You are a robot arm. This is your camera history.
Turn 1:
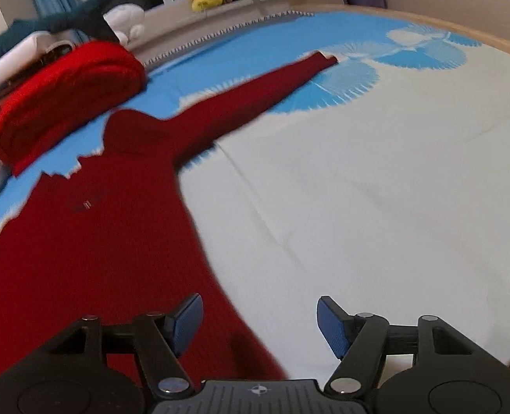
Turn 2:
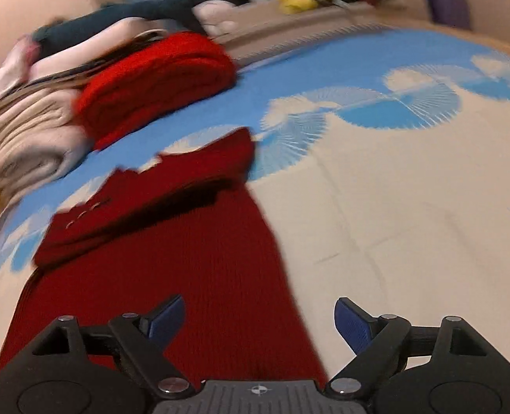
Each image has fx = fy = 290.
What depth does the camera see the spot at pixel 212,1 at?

It's about 121.3 cm away.

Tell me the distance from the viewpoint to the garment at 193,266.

The garment at 193,266 sits about 35.2 cm away.

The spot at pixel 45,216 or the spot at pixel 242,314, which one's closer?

The spot at pixel 242,314 is closest.

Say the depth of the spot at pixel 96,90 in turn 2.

84.6 cm from the camera.

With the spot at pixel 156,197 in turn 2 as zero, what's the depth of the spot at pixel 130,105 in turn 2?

49.9 cm farther.

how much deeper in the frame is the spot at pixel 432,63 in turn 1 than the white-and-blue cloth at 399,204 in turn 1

23.6 cm, approximately.

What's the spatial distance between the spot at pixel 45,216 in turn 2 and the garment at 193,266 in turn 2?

Estimated: 71.6 cm.

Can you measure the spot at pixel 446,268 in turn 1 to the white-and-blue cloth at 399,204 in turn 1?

roughly 9.1 cm

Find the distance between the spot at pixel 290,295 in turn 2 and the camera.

Roughly 28.1 cm.

